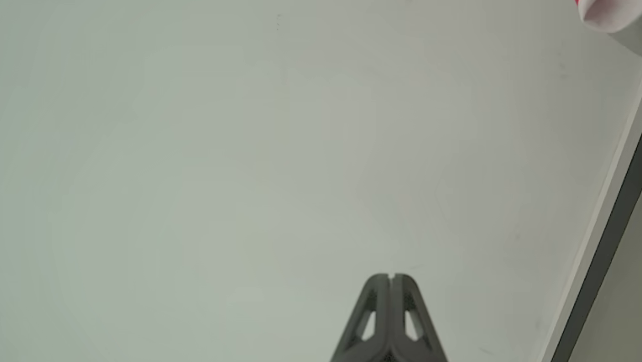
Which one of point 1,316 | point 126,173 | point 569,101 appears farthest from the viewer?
point 1,316

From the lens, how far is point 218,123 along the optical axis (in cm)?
66.7

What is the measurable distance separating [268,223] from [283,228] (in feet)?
0.084

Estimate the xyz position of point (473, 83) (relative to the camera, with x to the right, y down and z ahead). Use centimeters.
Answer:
(22.1, -14.3, 60.4)

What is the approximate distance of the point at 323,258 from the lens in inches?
28.92

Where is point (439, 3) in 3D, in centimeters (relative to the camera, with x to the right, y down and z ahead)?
(15.8, -23.5, 57.7)

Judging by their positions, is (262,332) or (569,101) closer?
(569,101)

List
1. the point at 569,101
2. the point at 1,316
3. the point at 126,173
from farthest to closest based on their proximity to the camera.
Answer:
the point at 1,316
the point at 126,173
the point at 569,101

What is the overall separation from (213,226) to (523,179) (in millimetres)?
523

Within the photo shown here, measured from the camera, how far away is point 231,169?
2.270 ft

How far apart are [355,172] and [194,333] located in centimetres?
46.3

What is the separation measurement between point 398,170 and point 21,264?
2.220 feet

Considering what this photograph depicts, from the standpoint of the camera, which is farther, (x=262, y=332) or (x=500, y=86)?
(x=262, y=332)

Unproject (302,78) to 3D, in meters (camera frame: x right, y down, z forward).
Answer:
(-0.023, -0.142, 0.631)

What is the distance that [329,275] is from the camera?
0.747m

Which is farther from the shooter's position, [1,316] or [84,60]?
[1,316]

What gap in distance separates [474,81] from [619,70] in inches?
8.58

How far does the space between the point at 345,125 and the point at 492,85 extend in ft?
0.737

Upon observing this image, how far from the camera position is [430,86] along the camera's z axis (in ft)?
2.010

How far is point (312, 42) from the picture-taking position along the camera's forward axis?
2.009 feet

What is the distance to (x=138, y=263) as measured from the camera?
2.528 feet

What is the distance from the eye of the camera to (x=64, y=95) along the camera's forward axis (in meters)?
0.674

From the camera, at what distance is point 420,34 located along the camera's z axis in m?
0.592
